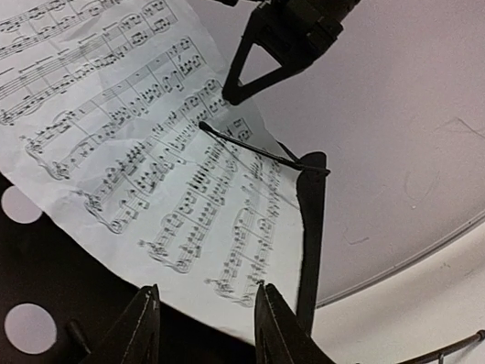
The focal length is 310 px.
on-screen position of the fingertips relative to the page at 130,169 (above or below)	below
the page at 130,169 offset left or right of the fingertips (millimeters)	left 45
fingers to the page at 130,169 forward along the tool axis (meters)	0.089
